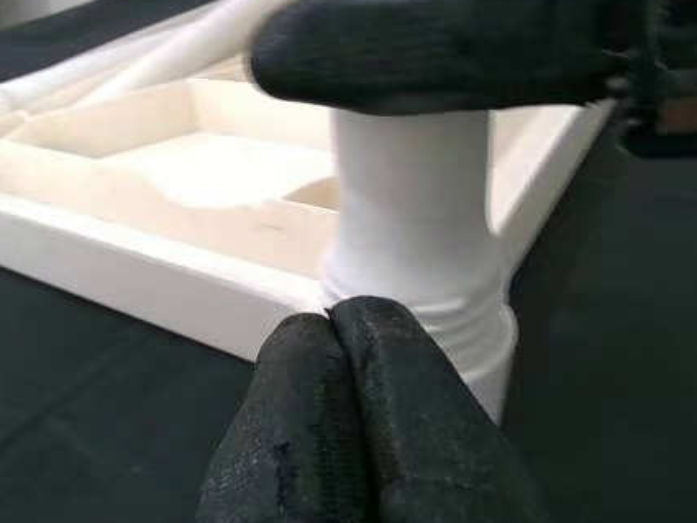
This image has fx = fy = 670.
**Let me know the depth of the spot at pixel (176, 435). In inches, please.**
8.9 inches

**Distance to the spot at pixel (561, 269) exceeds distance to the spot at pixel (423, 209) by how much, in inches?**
5.4 inches

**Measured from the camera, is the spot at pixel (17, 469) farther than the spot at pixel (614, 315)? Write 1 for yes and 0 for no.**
0

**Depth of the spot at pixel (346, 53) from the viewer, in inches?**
4.5 inches

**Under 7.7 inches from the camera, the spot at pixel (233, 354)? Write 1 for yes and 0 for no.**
0

